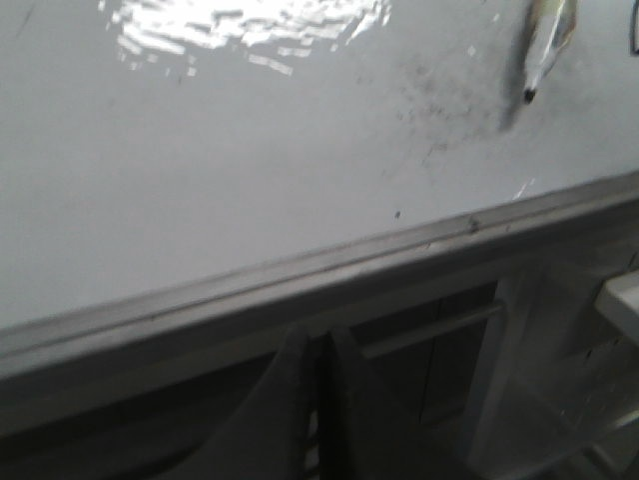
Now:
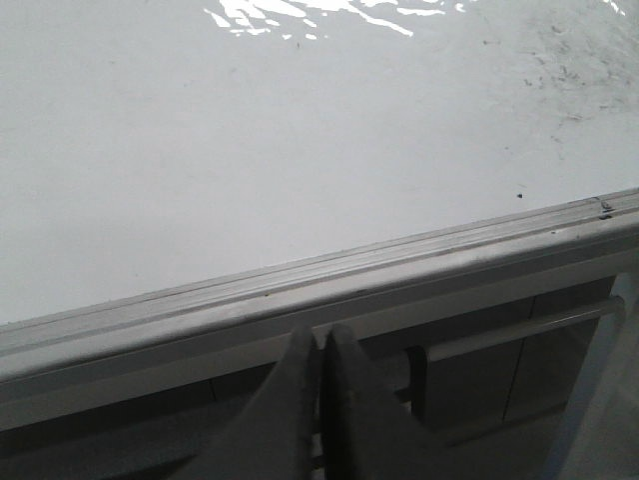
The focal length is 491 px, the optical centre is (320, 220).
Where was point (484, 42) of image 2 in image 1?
[358, 80]
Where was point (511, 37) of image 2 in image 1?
[382, 76]
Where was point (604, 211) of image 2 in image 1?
[472, 225]
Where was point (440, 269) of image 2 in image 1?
[326, 284]
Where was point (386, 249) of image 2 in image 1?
[275, 268]
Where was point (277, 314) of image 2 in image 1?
[163, 336]
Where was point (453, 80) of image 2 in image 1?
[332, 113]
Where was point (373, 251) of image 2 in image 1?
[263, 271]
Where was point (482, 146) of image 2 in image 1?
[361, 171]
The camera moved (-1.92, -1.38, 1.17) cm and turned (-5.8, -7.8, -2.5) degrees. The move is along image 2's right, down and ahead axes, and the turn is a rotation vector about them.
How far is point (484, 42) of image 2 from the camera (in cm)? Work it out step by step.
Same point in image 1: (358, 80)
Lens distortion: small
Without the rotation = (358, 80) rotated by (5.8, 7.8, 2.5) degrees = (437, 24)
Parallax in x = 437 - 484 = -47 px
Pixels from centre = 437 - 320 = 117 px
Depth = (focal length × move right - pixels from centre × move ahead) / parallax = (491 × (-1.92) - 117 × 1.17) / (-47) = (-942.72 - 136.89) / (-47) = -1079.61 / (-47) = 23.0 cm
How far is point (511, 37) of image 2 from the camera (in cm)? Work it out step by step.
Same point in image 1: (382, 76)
Lens distortion: small
Without the rotation = (382, 76) rotated by (5.8, 7.8, 2.5) degrees = (463, 20)
Parallax in x = 463 - 511 = -48 px
Pixels from centre = 463 - 320 = 143 px
Depth = (focal length × move right - pixels from centre × move ahead) / parallax = (491 × (-1.92) - 143 × 1.17) / (-48) = (-942.72 - 167.31) / (-48) = -1110.03 / (-48) = 23.1 cm
